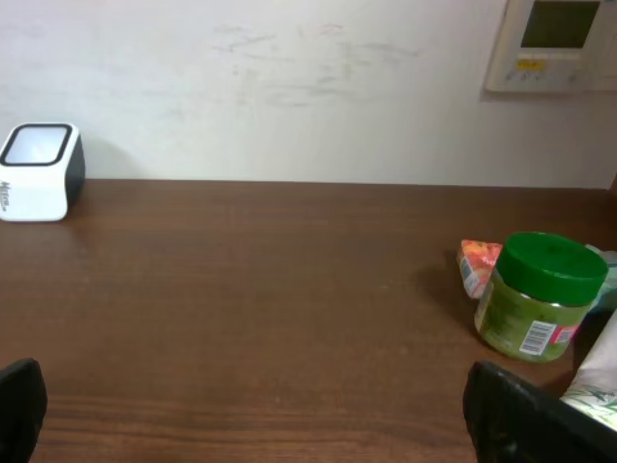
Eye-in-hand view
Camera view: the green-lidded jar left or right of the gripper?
Pretty sure it's right.

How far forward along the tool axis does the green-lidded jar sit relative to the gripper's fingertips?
Approx. 0.176 meters.

